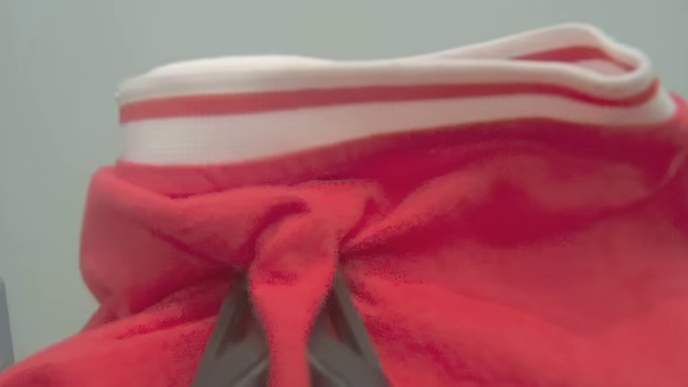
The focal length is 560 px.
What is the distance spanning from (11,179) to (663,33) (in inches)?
29.48

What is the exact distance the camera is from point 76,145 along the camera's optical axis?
667 mm

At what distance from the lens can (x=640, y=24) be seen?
481mm

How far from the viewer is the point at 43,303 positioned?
2.506 feet

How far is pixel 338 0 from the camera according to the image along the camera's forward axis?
0.538 metres

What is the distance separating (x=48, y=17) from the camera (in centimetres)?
62.4

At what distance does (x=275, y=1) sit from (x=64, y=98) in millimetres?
296

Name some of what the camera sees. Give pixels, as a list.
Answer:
- red garment (478, 309)

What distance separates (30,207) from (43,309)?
156mm

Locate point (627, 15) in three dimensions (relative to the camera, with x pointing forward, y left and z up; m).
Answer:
(0.482, -0.234, 0.148)

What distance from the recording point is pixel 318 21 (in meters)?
0.549

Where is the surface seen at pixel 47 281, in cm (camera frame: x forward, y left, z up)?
(74.9, 41.3, -12.4)

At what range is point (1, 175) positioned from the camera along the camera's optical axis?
715 mm

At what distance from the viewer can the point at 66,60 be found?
63.5 cm
